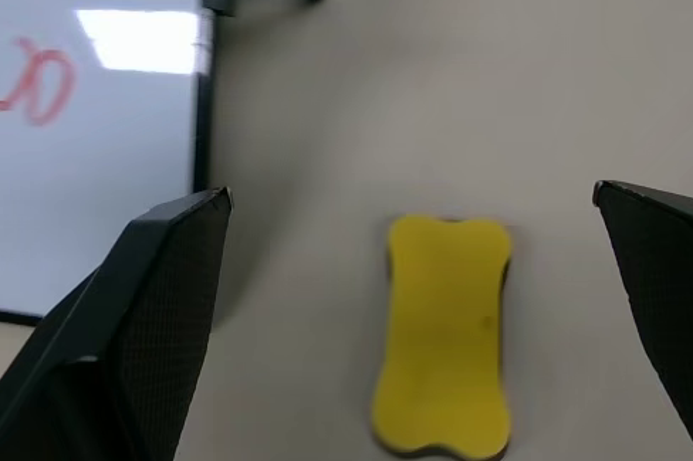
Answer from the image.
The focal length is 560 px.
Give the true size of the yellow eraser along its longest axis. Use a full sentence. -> The true length of the yellow eraser, not its pixel size, is 7.1 cm.
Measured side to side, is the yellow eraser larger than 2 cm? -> Yes
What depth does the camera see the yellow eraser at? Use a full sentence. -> The camera sees the yellow eraser at a depth of 17.5 cm.
